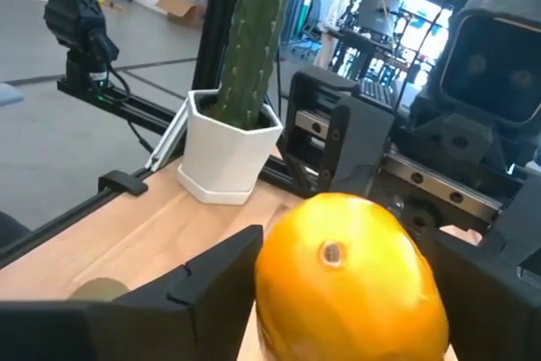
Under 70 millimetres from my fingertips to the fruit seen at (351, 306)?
yes
